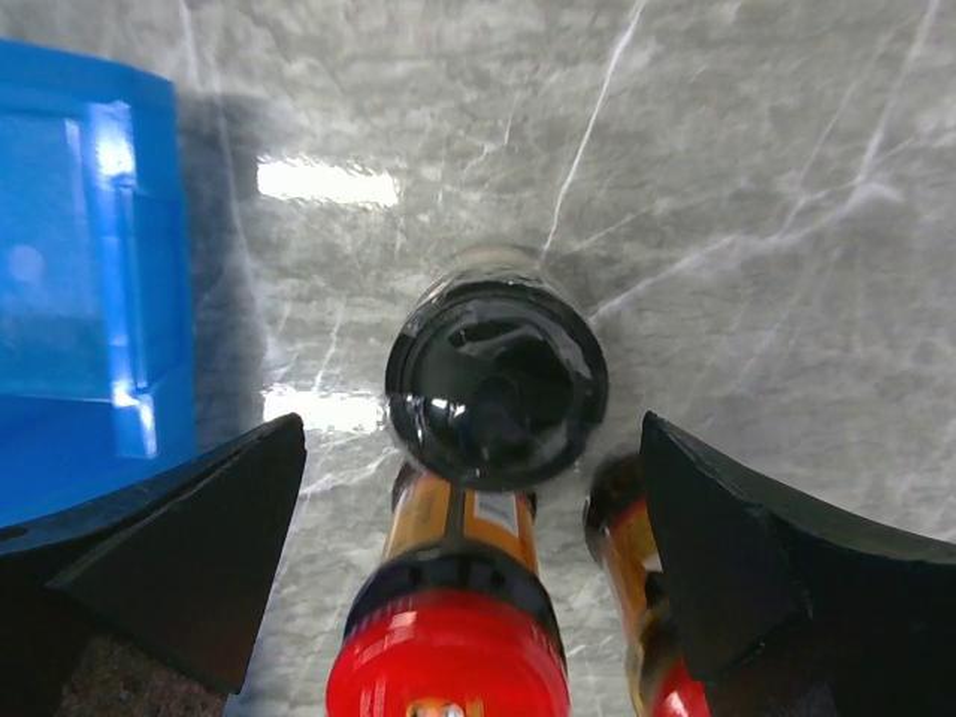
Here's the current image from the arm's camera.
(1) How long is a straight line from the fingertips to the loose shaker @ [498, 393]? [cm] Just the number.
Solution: 1.3
